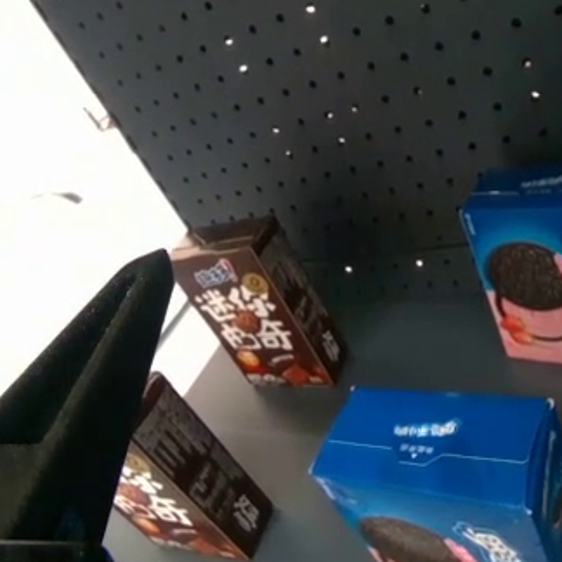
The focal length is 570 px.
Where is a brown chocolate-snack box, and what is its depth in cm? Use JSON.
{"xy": [247, 287], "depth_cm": 43.7}
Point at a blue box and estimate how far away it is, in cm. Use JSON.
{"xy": [443, 467], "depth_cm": 22.2}
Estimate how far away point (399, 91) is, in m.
0.393
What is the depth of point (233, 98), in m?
0.450
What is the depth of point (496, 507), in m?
0.204
